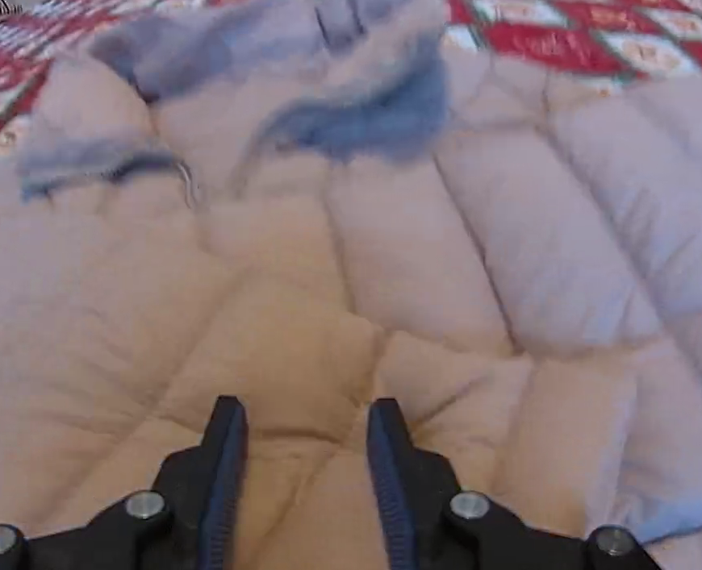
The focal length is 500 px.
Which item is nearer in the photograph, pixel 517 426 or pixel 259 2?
pixel 517 426

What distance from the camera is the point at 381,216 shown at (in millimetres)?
175

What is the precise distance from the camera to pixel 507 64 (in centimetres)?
25.1

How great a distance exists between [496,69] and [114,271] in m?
0.217

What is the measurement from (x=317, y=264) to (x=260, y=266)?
19mm

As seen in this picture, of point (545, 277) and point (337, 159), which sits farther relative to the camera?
point (337, 159)

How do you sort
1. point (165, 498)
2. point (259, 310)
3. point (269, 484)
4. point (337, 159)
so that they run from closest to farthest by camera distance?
1. point (165, 498)
2. point (269, 484)
3. point (259, 310)
4. point (337, 159)

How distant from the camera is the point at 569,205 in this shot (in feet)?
0.495

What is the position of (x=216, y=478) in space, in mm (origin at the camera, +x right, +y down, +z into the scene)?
(-24, 36, 85)

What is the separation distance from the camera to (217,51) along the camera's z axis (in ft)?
0.935

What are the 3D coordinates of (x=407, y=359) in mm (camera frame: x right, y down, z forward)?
(15, 19, 124)

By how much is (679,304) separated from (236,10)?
30.2 cm

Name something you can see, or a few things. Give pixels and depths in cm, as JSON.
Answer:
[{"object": "beige quilted jacket", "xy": [475, 262], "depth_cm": 15.3}]

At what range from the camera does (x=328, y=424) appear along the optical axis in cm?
11.5

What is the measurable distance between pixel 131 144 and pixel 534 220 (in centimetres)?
19.4

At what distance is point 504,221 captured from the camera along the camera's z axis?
0.156 metres

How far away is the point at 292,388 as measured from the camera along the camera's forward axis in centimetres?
12.1

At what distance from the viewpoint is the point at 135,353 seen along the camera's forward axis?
0.428ft
